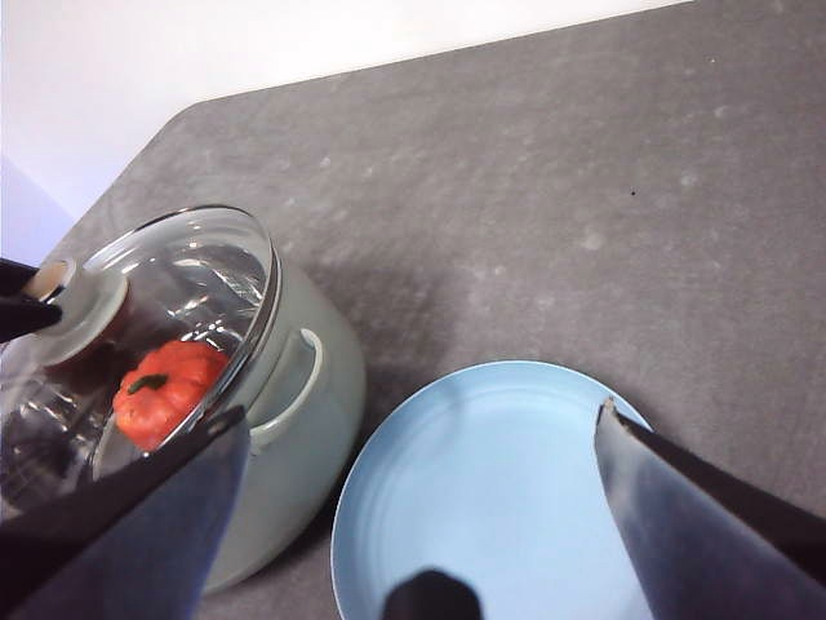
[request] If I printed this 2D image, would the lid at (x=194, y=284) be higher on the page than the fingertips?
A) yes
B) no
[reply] A)
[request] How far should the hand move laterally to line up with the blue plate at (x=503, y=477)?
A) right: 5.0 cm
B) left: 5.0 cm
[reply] A)
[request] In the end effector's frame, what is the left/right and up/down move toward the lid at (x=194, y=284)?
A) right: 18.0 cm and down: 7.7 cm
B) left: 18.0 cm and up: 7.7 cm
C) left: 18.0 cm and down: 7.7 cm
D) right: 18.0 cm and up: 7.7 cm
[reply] C)
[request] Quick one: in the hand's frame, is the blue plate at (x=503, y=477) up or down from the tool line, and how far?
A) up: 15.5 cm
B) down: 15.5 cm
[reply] B)
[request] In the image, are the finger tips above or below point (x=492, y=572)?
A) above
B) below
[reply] A)
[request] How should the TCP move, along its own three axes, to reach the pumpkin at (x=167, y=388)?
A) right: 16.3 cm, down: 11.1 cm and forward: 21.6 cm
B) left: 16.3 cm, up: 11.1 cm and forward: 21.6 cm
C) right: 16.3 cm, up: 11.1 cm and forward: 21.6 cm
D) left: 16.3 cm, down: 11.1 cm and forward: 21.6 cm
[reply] D)
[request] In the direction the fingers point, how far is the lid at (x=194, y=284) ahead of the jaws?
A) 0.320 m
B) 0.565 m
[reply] A)
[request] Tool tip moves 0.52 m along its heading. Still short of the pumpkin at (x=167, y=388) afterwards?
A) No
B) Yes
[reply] A)
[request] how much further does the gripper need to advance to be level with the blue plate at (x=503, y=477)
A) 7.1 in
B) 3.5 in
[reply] A)
